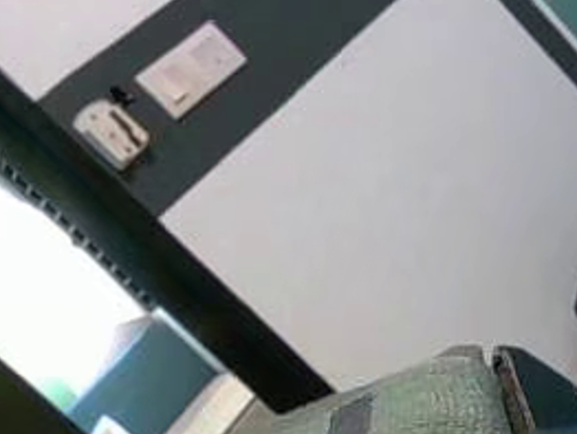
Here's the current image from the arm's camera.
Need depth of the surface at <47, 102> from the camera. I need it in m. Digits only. 1.174
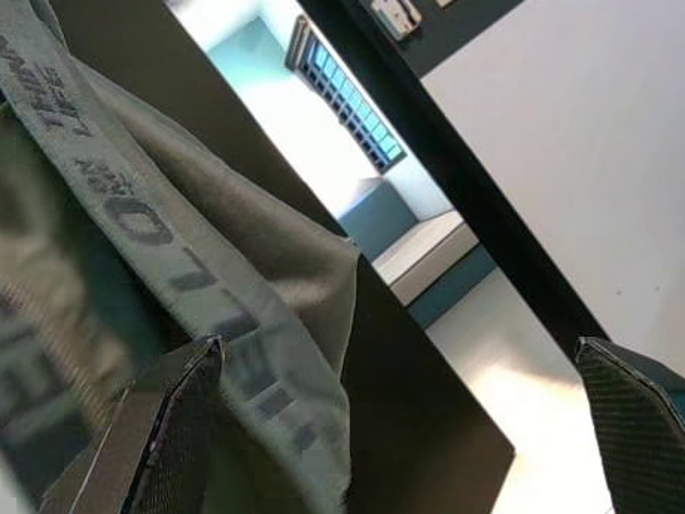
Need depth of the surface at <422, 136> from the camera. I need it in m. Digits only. 1.121
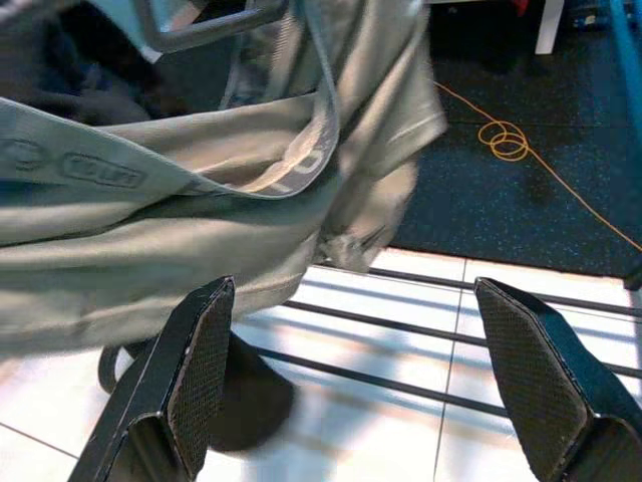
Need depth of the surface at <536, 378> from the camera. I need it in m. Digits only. 0.082
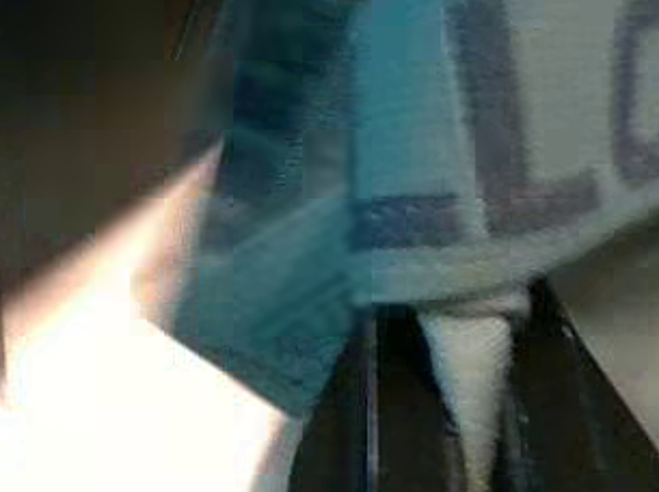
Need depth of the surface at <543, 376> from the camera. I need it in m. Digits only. 0.077
